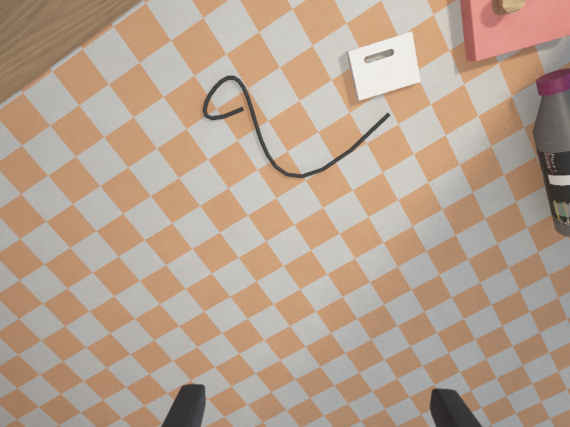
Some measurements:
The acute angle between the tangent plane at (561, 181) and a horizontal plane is 56 degrees.
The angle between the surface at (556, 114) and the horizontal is 49 degrees.
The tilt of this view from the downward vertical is 21 degrees.
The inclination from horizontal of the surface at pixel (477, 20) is 1 degree.
